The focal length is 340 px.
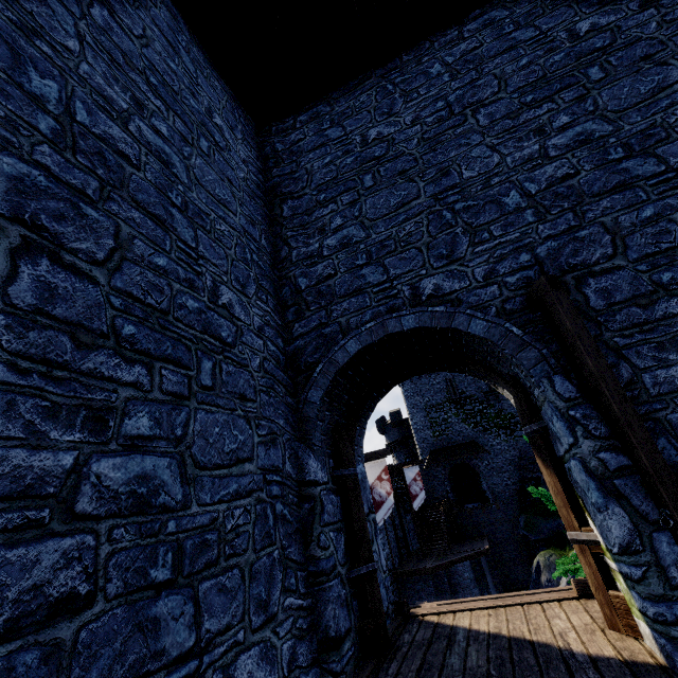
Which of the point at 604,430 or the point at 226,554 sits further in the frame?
the point at 604,430

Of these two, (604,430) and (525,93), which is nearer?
(604,430)

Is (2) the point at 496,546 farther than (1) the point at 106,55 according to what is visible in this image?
Yes

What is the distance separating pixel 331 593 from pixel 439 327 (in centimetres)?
331

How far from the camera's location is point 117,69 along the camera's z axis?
140 inches

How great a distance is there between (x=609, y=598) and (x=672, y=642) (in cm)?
84

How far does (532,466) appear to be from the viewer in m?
29.8

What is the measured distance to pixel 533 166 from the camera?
15.6 ft

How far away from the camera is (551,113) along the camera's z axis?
16.3 feet

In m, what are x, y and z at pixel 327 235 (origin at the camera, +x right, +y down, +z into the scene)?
(-0.19, -1.76, 5.79)

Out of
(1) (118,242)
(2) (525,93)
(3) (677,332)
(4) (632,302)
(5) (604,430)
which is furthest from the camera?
(2) (525,93)

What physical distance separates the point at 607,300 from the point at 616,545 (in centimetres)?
246

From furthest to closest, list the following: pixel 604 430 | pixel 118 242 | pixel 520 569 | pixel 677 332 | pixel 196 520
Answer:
pixel 520 569, pixel 677 332, pixel 604 430, pixel 118 242, pixel 196 520

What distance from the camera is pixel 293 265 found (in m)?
5.79

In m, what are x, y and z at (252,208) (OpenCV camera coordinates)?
(-1.47, -2.23, 5.77)

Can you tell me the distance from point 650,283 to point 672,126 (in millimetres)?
2241

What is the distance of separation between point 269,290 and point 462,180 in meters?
3.37

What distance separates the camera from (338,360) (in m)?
4.75

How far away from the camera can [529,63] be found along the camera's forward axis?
5.46 m

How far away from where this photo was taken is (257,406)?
3.96 metres

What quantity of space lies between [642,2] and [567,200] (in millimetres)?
3655

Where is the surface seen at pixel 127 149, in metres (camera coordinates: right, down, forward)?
(-2.05, -1.84, 3.29)

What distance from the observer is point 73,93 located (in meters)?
2.89
